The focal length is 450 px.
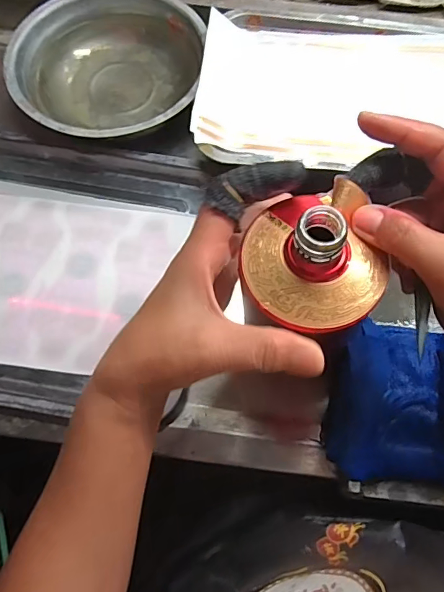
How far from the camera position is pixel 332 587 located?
0.993 ft

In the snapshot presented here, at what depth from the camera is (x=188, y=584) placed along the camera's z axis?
37.9 cm

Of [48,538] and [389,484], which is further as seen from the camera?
[389,484]

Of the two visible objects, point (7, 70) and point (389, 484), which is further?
point (7, 70)

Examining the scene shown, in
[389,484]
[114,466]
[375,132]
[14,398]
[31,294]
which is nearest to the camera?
[375,132]

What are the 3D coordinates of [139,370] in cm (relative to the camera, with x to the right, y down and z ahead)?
(-4.2, 3.8, 24.5)

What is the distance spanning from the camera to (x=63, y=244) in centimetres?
45.0

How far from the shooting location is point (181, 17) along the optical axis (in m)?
0.493

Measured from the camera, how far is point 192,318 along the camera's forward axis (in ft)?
0.778

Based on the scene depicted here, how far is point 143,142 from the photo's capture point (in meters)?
0.476

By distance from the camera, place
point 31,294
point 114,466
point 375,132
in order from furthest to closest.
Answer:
point 31,294 → point 114,466 → point 375,132

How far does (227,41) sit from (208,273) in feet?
1.034

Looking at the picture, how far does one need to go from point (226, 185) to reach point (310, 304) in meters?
0.078

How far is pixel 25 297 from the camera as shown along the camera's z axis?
1.437 feet

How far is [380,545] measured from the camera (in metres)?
0.299

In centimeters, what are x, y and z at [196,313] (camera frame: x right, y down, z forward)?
(-1.2, 0.8, 23.8)

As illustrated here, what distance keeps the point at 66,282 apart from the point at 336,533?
311mm

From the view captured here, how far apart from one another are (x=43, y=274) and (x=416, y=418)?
1.154 feet

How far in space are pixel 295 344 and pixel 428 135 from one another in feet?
0.409

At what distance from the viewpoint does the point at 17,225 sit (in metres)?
0.461

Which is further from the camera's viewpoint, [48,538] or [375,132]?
[48,538]

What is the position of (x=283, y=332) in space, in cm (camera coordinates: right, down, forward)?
(3.2, 1.8, 22.8)

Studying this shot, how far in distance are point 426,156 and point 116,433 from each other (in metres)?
0.221
